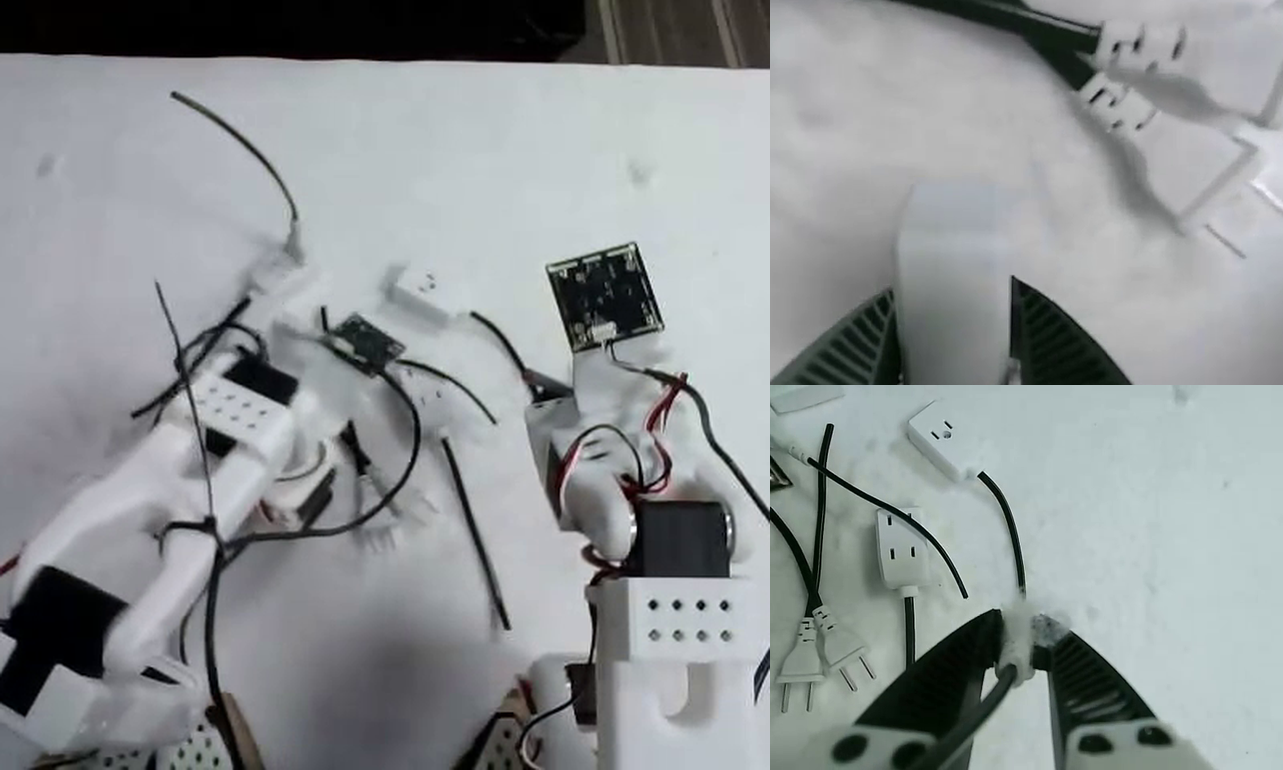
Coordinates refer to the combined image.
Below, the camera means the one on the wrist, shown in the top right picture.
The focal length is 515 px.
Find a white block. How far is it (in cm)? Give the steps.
Position in the image: (950, 246)
Opposite edges: (895, 309), (1009, 313)
Span in pixels = sqrt((1009 - 895)^2 + (313 - 309)^2) = 114 px
True span ≈ 2.2 cm
Distance from the camera = focal length * true span / span in pixels = 515 * 2.2 / 114 = 9.9 cm
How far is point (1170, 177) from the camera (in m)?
0.11
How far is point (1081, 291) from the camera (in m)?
0.13
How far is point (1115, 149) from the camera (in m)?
0.11
